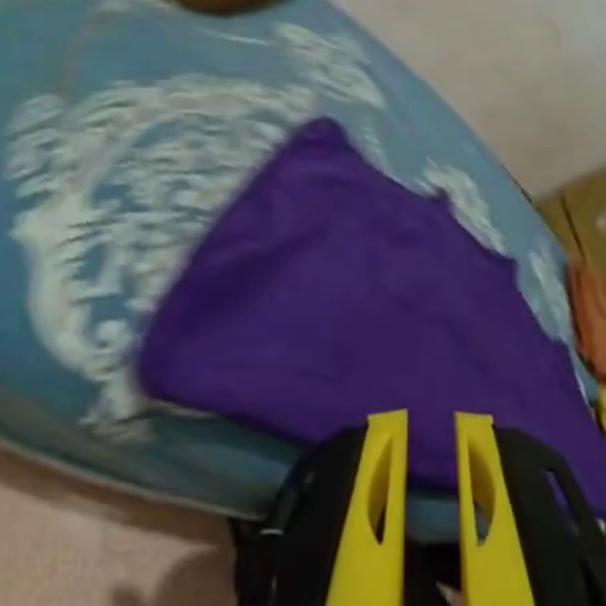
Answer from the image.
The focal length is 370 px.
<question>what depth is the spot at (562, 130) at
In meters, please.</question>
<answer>Approximately 2.710 meters.</answer>
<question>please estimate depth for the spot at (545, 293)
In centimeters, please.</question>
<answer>Approximately 104.4 centimeters.</answer>
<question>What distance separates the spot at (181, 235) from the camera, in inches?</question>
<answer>Approximately 17.5 inches.</answer>
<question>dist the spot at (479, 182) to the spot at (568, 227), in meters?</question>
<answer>Approximately 2.576 meters.</answer>
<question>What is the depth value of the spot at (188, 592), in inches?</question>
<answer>Approximately 31.6 inches.</answer>
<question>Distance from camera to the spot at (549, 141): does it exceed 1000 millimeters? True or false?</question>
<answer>True.</answer>
